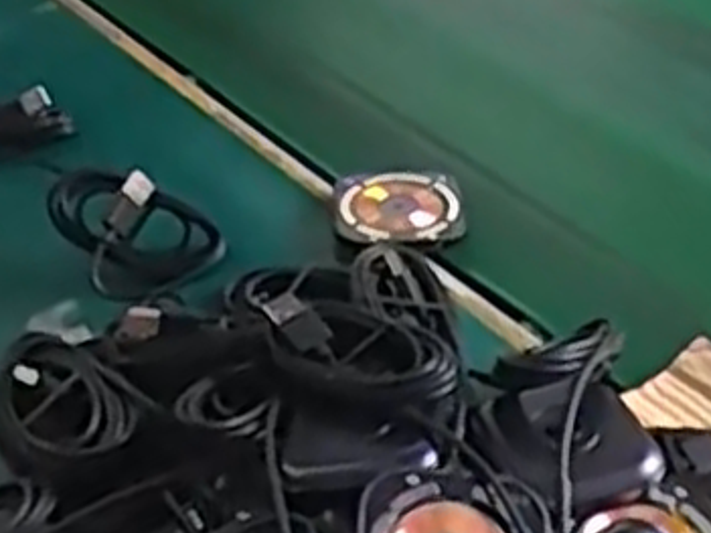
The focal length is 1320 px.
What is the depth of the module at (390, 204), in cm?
60.3
